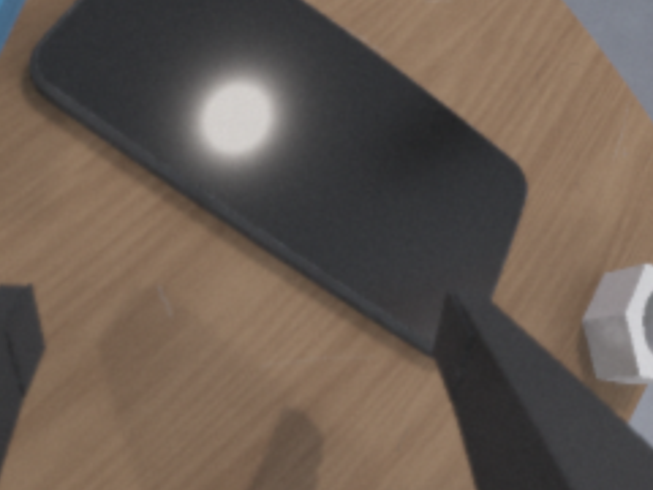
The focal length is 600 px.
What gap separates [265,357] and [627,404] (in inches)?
5.69

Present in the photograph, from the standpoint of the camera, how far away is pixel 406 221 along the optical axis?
0.17m

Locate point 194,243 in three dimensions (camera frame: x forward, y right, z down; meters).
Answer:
(0.149, -0.033, 0.000)

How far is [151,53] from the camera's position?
144 millimetres

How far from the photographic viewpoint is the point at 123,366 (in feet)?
0.45

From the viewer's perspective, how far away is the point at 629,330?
0.18m

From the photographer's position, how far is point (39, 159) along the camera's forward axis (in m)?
0.14

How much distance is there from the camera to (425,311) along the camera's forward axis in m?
0.17

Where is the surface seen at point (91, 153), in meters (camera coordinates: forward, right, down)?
(0.141, -0.059, -0.022)

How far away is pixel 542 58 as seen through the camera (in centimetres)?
21.9

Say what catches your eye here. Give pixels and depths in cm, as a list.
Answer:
- phone [284, 129]: 15.6 cm
- nut [621, 325]: 18.6 cm

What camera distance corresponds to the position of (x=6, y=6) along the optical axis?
123 millimetres
